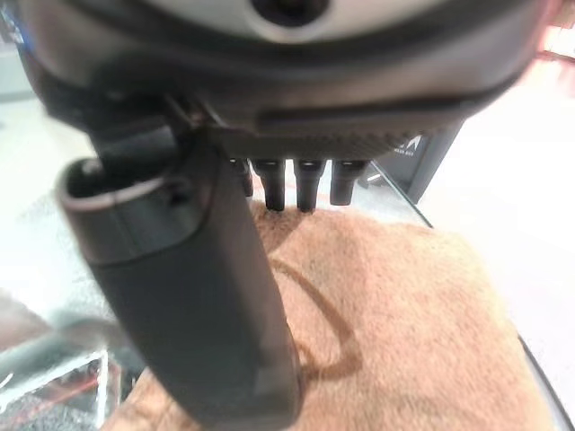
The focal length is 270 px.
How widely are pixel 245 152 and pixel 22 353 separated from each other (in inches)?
8.02

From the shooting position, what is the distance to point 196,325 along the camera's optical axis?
0.211ft

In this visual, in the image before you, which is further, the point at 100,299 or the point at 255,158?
the point at 100,299

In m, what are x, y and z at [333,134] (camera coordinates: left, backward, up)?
(-0.012, -0.067, 0.022)

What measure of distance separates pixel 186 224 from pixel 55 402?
0.573 ft

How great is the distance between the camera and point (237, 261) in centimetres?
6.5

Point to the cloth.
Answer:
(404, 296)

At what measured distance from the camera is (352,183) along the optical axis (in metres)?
0.135

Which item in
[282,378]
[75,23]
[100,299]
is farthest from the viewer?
[100,299]

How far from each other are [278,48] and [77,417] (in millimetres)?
201

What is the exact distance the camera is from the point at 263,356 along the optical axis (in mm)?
79

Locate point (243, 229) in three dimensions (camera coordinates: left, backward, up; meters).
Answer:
(0.011, -0.067, -0.001)

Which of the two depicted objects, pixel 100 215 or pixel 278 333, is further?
pixel 278 333

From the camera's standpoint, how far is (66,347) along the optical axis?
17.0 cm

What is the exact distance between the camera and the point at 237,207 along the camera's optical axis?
0.211 feet

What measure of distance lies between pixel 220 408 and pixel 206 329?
33 millimetres

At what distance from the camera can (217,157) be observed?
0.197 ft

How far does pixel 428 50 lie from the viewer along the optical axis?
1.84 inches
